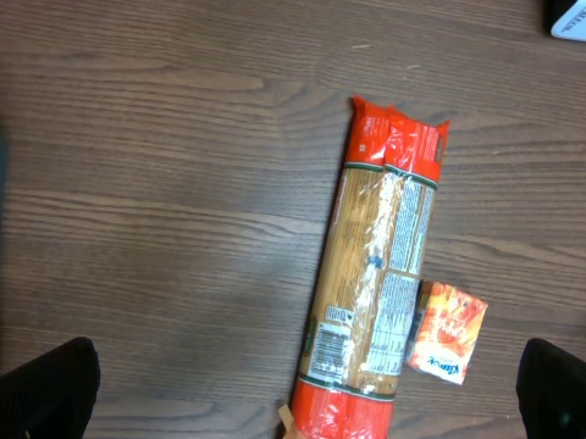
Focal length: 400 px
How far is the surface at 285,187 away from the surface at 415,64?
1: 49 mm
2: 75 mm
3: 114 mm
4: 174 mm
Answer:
4
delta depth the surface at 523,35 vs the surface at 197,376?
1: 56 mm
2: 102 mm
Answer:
1
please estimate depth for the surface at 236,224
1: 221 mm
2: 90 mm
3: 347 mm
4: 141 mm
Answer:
3
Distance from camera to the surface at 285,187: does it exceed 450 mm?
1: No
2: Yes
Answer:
1
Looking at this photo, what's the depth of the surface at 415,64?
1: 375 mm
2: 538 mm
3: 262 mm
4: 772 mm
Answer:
1
